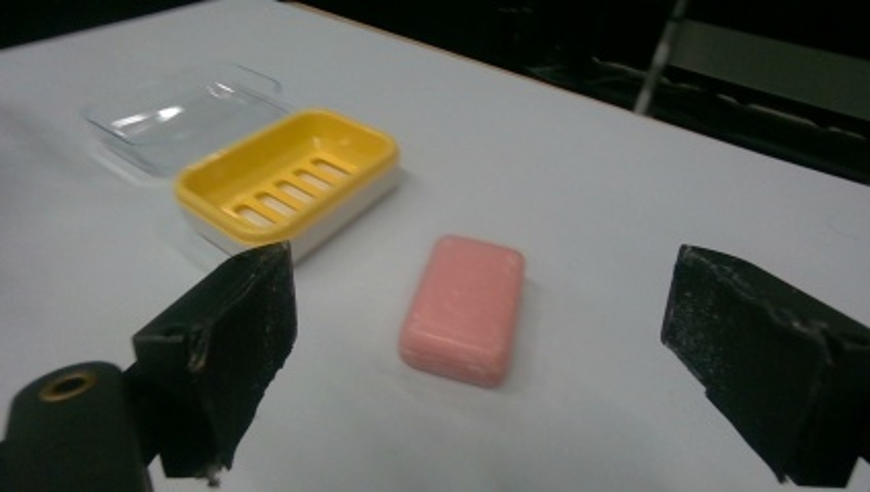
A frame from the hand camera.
- If a label said the yellow tray near (275,189) is shorter than the pink soap bar, would the label be inaccurate?
- Yes
- If a robot planned a grasp for the pink soap bar assuming it was the size of the yellow tray near (275,189), would it underestimate or overestimate the object's width?
- Overestimate
